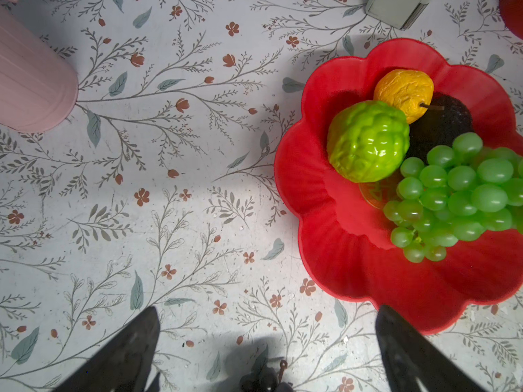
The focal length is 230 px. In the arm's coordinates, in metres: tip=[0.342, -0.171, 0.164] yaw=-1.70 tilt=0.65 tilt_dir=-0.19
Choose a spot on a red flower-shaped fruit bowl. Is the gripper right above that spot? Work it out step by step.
Red flower-shaped fruit bowl: at (345, 266)
Spot straight below the gripper: (256, 266)
Gap right in the picture ≈ 0.085 m
Gap up in the picture ≈ 0.003 m
Picture right, in the arm's axes = (cos(yaw), sin(yaw)) = (cos(-1.70), sin(-1.70)) = (-0.129, -0.992)
Picture up, in the arm's axes = (-sin(yaw), cos(yaw)) = (0.992, -0.129)
Move = gap right × picture right + gap up × picture up = 0.085 × (-0.129, -0.992) + 0.003 × (0.992, -0.129) = (-0.008, -0.085) m
Goal = tip + move = (0.342, -0.171) + (-0.008, -0.085) = (0.334, -0.256) m
Distance to move = √((-0.008)² + (-0.085)²) = 0.085 m
Lined up (within 0.02 m)? 0.085 ≥ 0.02, so no
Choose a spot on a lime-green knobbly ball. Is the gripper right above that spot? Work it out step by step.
Lime-green knobbly ball: at (367, 142)
Spot straight below the gripper: (256, 266)
Gap right in the picture ≈ 0.092 m
Gap up in the picture ≈ 0.102 m
Picture right, in the arm's axes = (cos(yaw), sin(yaw)) = (cos(-1.70), sin(-1.70)) = (-0.129, -0.992)
Picture up, in the arm's axes = (-sin(yaw), cos(yaw)) = (0.992, -0.129)
Move = gap right × picture right + gap up × picture up = 0.092 × (-0.129, -0.992) + 0.102 × (0.992, -0.129) = (0.089, -0.104) m
Goal = tip + move = (0.342, -0.171) + (0.089, -0.104) = (0.431, -0.275) m
Distance to move = √(0.089² + (-0.104)²) = 0.137 m
Lined up (within 0.02 m)? 0.137 ≥ 0.02, so no
